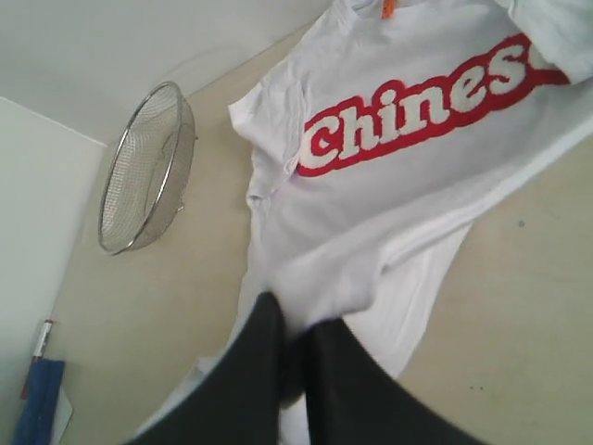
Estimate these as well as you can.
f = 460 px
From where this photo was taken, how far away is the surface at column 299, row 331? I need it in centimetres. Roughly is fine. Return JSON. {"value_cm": 10}
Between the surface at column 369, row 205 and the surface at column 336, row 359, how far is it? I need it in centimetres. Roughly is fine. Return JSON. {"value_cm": 35}
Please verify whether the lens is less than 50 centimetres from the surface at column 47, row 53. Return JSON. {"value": false}
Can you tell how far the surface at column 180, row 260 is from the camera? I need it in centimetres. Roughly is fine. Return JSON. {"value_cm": 64}
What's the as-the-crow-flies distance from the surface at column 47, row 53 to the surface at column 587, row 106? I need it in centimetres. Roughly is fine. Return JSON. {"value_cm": 78}
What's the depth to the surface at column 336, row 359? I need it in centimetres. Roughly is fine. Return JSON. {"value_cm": 8}
